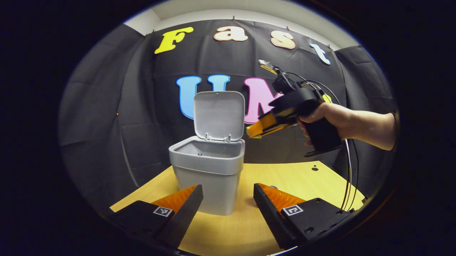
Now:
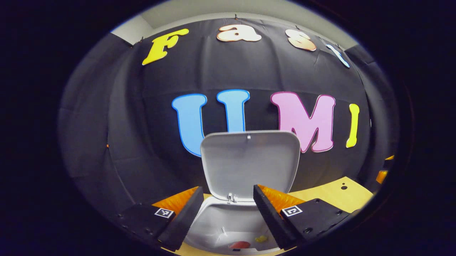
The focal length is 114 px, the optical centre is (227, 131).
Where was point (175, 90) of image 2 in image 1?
[180, 73]
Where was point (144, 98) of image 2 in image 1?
[154, 77]
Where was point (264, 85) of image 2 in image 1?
[242, 72]
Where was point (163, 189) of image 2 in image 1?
[158, 151]
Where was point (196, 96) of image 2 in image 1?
[194, 78]
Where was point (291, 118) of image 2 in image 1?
[258, 96]
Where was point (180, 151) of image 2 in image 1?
[178, 116]
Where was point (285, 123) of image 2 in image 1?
[253, 99]
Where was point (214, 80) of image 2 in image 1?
[207, 68]
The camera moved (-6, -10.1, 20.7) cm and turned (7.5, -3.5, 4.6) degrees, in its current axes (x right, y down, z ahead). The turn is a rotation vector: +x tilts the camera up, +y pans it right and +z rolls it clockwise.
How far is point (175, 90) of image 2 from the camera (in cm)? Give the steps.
Same point in image 1: (180, 73)
Lens distortion: too large to triangulate
Estimated depth ≈ 42.0 cm
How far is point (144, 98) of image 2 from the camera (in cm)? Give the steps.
Same point in image 1: (154, 77)
Lens distortion: too large to triangulate
Estimated depth ≈ 43.0 cm
